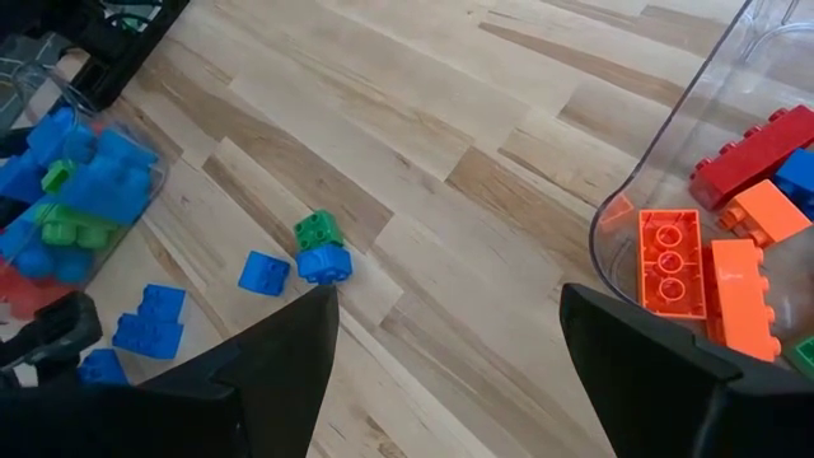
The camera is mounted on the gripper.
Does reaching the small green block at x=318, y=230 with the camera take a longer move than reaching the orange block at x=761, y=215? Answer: yes
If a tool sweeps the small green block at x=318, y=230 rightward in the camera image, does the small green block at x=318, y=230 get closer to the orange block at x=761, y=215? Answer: yes
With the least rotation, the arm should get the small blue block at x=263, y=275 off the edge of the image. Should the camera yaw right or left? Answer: right
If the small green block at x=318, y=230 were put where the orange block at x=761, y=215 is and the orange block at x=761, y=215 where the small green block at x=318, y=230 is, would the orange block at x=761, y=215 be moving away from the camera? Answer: yes
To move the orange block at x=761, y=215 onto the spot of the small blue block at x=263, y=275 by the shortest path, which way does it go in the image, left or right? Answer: left
